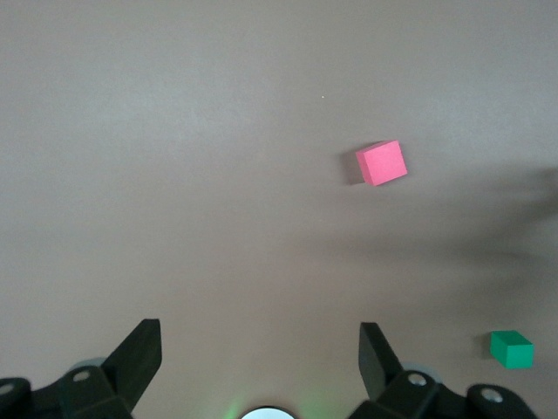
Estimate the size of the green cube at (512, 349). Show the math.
Actual size ≈ 7.0 cm
Endpoints: (512, 331), (512, 367)
Size in pixels = 367 − 331 = 36 px
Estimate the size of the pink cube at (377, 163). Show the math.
Actual size ≈ 6.9 cm
Endpoints: (361, 169), (402, 156)
Size in pixels = √((402 − 361)² + (169 − 156)²) = 43 px
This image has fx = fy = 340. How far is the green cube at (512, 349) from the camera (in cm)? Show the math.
Depth = focal length × actual size / size in pixels = 340 × 7.0 / 36 = 66.1 cm
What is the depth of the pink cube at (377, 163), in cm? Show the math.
Depth = focal length × actual size / size in pixels = 340 × 6.9 / 43 = 54.6 cm
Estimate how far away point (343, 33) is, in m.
0.572
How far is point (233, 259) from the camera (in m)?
0.650
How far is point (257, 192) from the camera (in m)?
0.625
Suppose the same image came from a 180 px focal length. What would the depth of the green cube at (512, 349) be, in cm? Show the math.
Depth = focal length × actual size / size in pixels = 180 × 7.0 / 36 = 35.0 cm
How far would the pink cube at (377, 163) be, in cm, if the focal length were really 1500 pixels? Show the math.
Depth = focal length × actual size / size in pixels = 1500 × 6.9 / 43 = 240.7 cm
